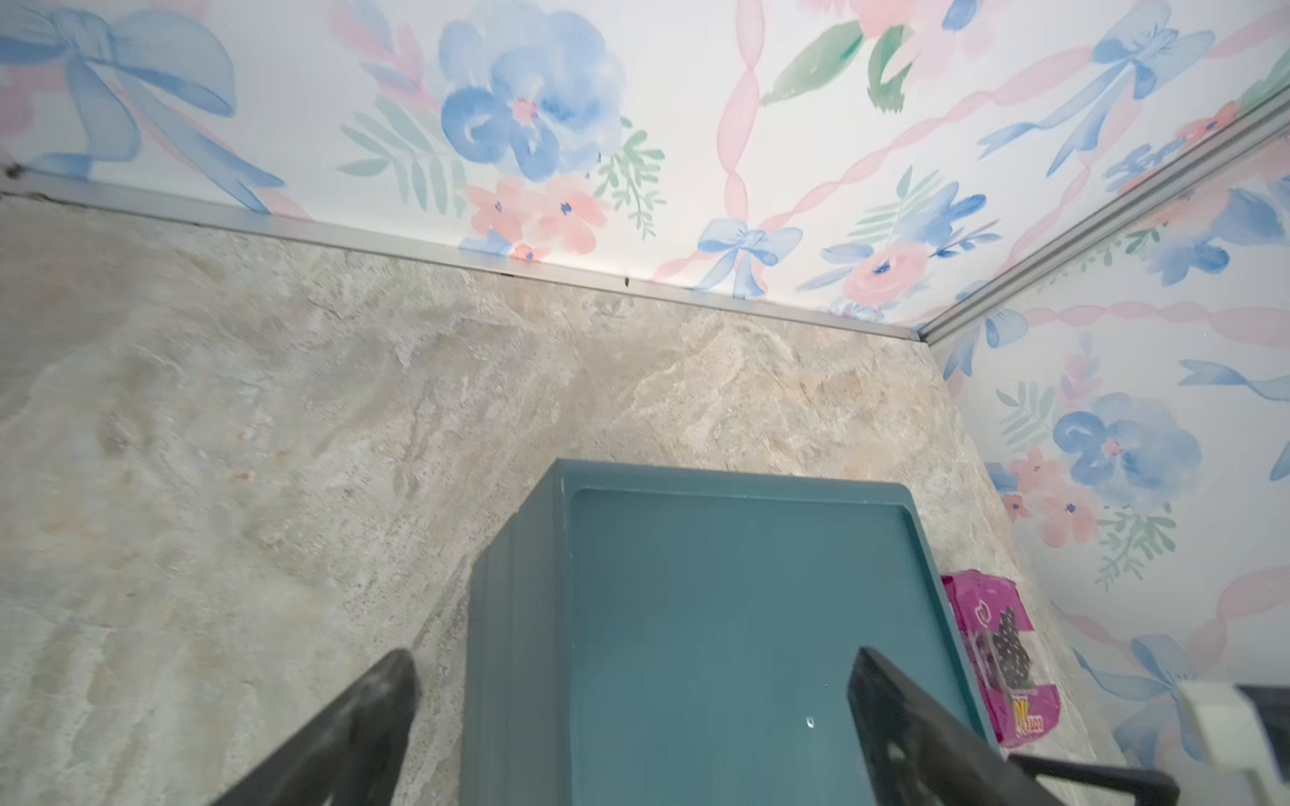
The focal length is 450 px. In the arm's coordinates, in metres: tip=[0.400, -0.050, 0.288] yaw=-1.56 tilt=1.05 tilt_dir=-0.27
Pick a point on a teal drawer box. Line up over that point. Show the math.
Teal drawer box: pixel (678, 600)
Going straight down, the gripper lands at: (561, 672)
Error right in the picture ≈ 0.042 m
Error up in the picture ≈ 0.022 m
Picture right, in the arm's axes = (cos(yaw), sin(yaw)) = (cos(-1.56), sin(-1.56)) = (0.011, -1.000)
Picture up, in the arm's axes = (-sin(yaw), cos(yaw)) = (1.000, 0.011)
Move = error right × picture right + error up × picture up = 0.042 × (0.011, -1.000) + 0.022 × (1.000, 0.011) = (0.022, -0.042) m
Goal = tip + move = (0.400, -0.050) + (0.022, -0.042) = (0.422, -0.092) m
Distance to move = √(0.022² + (-0.042)²) = 0.047 m
Lined up already (within 0.02 m)? 0.047 ≥ 0.02, so no
